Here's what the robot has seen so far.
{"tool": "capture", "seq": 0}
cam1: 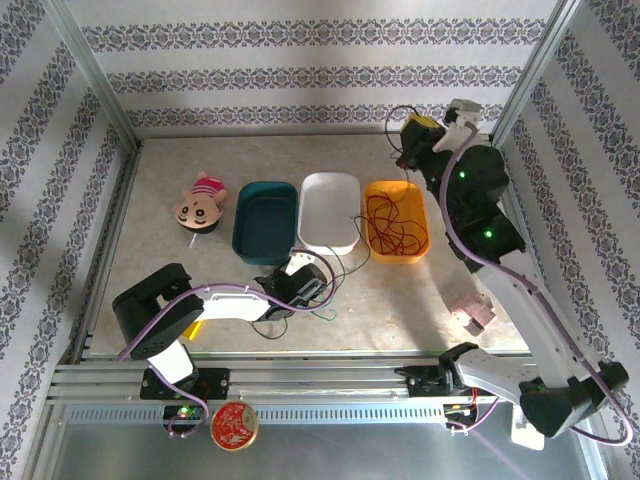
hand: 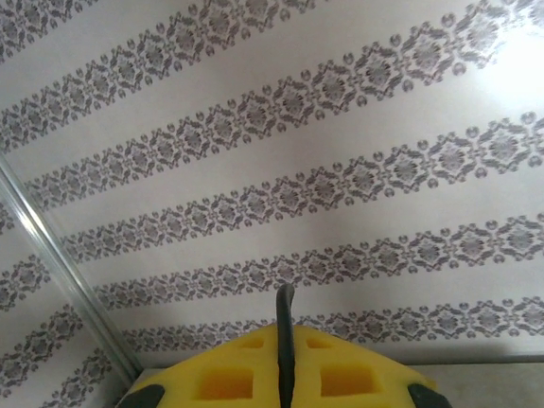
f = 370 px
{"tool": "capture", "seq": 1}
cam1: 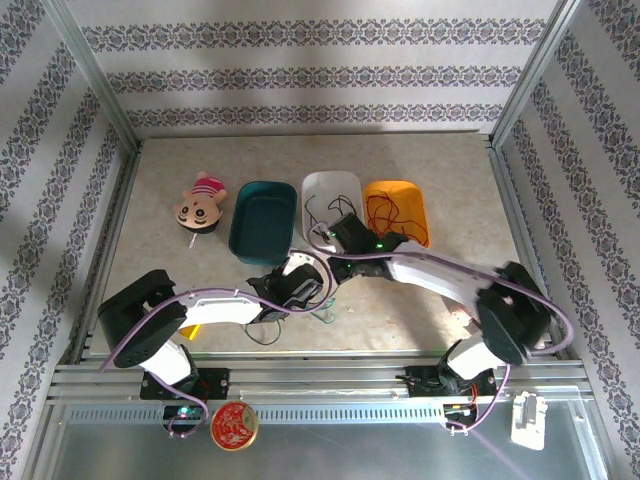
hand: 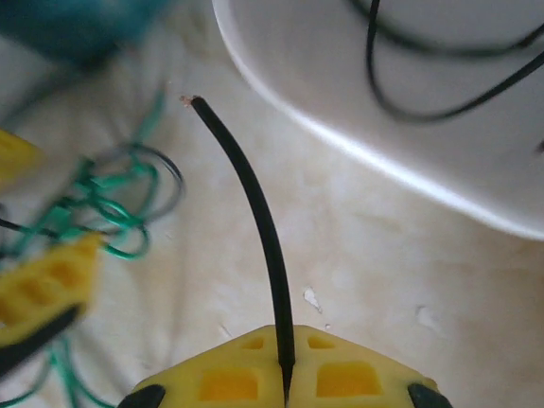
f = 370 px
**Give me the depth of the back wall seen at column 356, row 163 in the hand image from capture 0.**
20.7 inches

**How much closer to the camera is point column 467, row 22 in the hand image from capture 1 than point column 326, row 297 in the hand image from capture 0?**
18.8 inches

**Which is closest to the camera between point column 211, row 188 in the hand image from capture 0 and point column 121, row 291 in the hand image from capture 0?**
point column 211, row 188 in the hand image from capture 0

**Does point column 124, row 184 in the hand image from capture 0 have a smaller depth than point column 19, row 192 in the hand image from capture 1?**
no

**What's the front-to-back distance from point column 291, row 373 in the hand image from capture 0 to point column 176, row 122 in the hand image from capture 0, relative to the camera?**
20.8 inches

